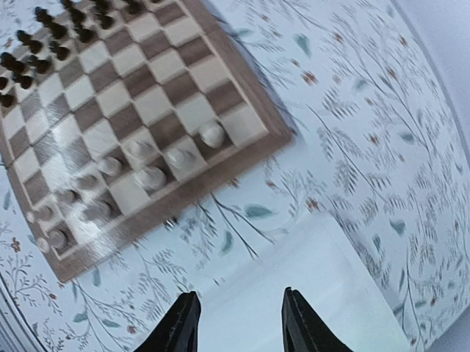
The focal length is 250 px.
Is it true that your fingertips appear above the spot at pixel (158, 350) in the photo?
Yes

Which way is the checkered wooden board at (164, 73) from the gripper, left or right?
Left

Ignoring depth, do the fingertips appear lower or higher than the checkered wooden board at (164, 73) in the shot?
Lower

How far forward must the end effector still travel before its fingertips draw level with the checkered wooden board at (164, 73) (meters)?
0.179 m

